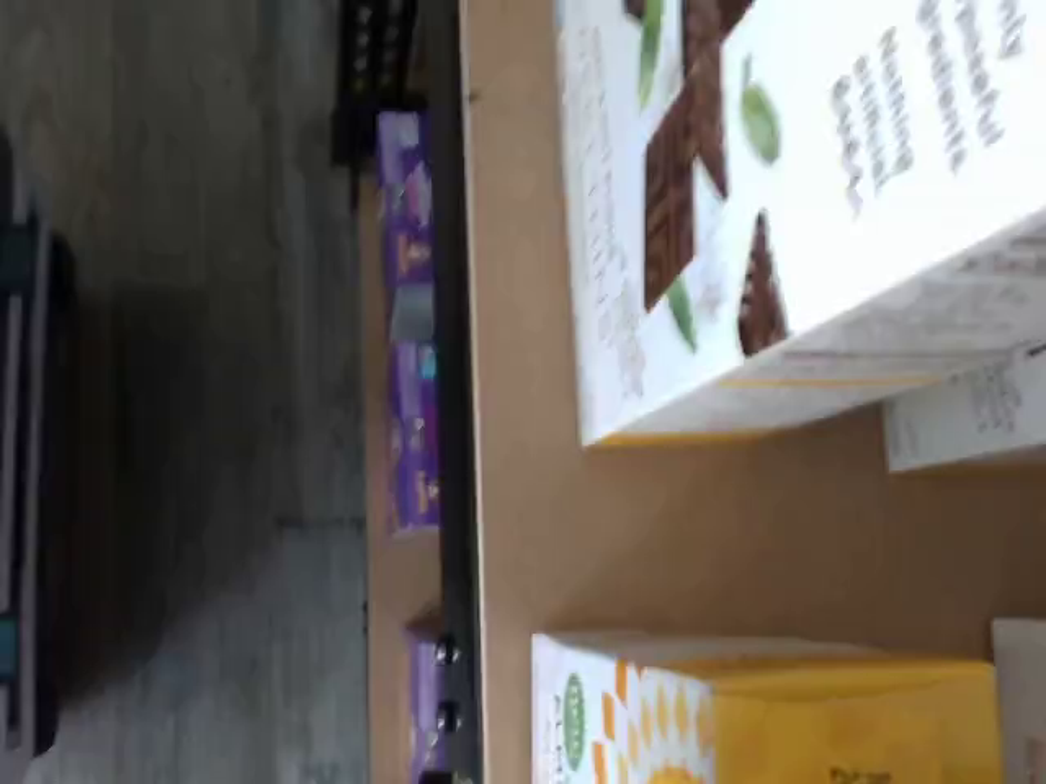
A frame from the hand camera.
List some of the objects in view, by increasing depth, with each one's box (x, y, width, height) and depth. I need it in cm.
- white cardboard box: [557, 0, 489, 444], 14.5 cm
- yellow and white box: [533, 635, 467, 149], 18.4 cm
- white cardboard box: [884, 345, 162, 127], 24.6 cm
- purple package: [409, 635, 37, 147], 67.8 cm
- purple package: [389, 341, 51, 191], 70.8 cm
- purple package: [378, 113, 55, 227], 74.8 cm

